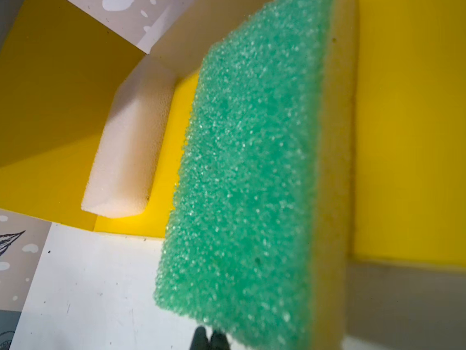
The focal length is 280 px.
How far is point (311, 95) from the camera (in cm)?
8.3
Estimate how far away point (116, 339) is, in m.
0.193
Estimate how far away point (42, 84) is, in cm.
25.8
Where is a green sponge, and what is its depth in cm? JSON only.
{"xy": [253, 255], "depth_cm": 8.1}
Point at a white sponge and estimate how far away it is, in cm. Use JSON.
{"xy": [126, 155], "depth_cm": 18.7}
